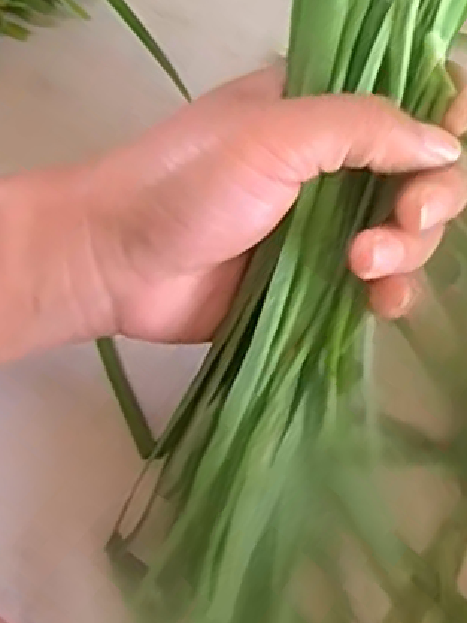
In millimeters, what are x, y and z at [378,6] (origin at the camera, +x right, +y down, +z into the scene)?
(40, -84, 228)

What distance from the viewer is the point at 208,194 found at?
219 millimetres

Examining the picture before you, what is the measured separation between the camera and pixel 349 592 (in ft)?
0.911

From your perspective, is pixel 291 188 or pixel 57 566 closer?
pixel 291 188

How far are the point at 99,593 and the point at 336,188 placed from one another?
0.147 metres

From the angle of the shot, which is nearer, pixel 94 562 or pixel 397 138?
pixel 397 138

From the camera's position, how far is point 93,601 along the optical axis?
273 mm

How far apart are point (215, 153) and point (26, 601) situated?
0.156m

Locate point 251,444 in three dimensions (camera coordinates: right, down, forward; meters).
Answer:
(0.005, 0.037, 0.245)

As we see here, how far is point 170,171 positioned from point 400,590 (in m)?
0.155

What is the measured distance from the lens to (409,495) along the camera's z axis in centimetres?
28.5

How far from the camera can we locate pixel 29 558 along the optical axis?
27.7cm

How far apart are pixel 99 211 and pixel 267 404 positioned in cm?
7.2

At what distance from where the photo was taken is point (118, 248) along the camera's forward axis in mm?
229

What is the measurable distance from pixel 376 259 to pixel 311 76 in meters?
0.055

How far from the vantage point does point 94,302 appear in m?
0.242

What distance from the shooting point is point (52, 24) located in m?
0.327

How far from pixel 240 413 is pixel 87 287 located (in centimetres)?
5.6

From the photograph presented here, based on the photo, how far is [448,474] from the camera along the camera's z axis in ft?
0.935

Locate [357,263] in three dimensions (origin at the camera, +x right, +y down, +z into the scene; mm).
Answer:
(32, -13, 220)
